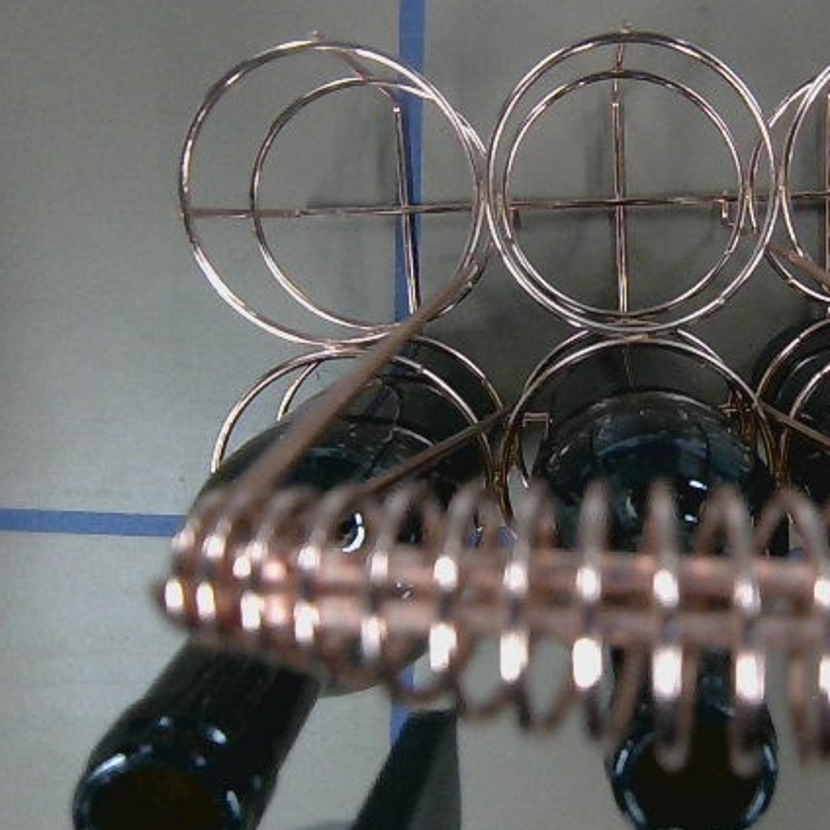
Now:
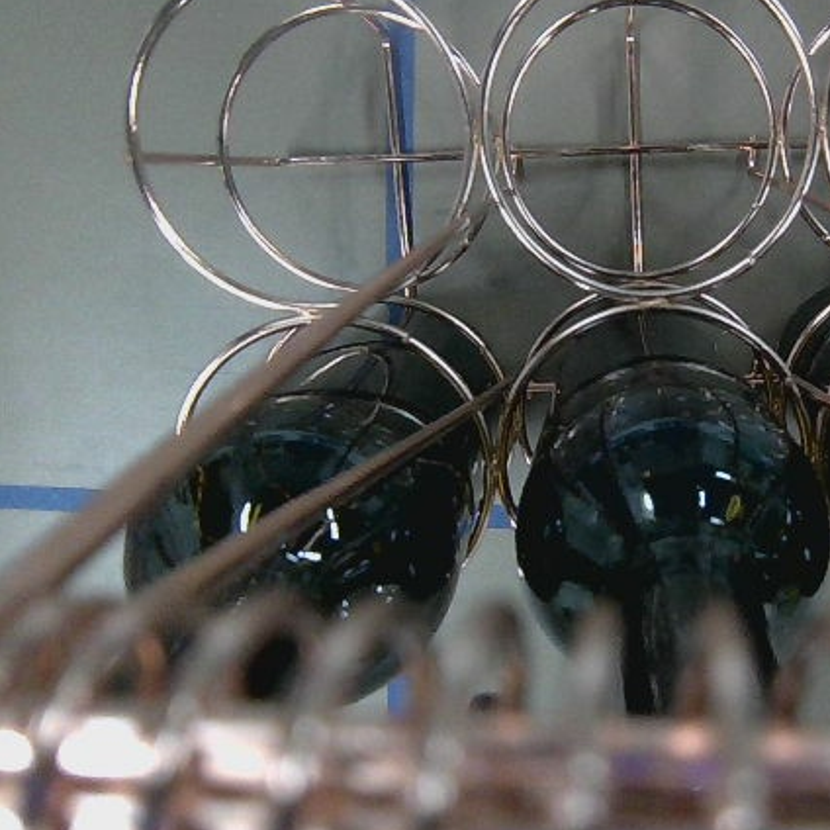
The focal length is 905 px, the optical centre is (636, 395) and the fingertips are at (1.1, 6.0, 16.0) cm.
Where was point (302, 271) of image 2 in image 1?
[321, 310]
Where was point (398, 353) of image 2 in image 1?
[407, 385]
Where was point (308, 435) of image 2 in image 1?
[337, 451]
